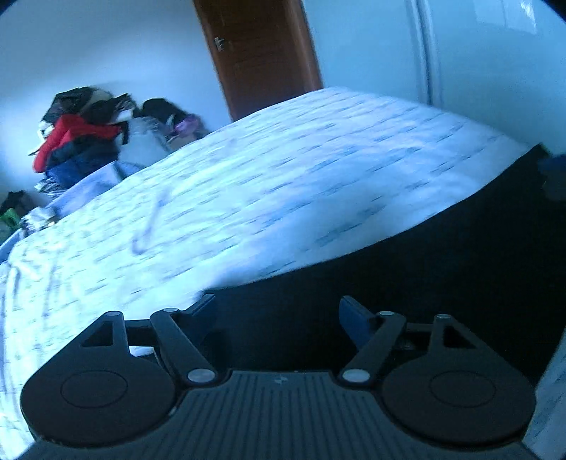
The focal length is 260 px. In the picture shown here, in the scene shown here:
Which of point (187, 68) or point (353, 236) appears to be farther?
point (187, 68)

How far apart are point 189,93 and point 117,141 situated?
0.846m

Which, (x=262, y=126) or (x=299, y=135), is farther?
(x=262, y=126)

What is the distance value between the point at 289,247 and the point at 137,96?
2394 mm

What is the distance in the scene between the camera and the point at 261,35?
1.947 m

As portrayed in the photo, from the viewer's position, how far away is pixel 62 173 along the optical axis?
4.090ft

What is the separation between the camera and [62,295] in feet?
1.005

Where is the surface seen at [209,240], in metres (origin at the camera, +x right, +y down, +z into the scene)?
(-0.084, 0.004, 0.308)

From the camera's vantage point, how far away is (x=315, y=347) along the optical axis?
181 millimetres

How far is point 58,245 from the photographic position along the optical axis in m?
0.459

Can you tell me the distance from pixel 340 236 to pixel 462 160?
0.738ft

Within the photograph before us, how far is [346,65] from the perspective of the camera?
109.8 centimetres

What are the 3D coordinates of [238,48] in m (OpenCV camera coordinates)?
(-0.381, -1.740, 1.947)

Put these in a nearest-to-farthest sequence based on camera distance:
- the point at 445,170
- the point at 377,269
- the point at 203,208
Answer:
the point at 377,269 < the point at 445,170 < the point at 203,208

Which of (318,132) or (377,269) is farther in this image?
(318,132)

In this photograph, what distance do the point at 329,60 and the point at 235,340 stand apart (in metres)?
1.477

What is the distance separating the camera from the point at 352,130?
17.29 inches

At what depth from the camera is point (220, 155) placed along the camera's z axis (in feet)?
1.662

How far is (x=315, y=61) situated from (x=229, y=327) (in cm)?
156.6

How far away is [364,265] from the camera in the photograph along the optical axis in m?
0.222

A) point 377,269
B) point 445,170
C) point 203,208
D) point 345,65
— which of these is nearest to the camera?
point 377,269

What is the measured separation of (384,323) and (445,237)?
0.179 metres

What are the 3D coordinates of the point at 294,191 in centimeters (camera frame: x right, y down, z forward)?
(1.9, -5.8, 33.6)
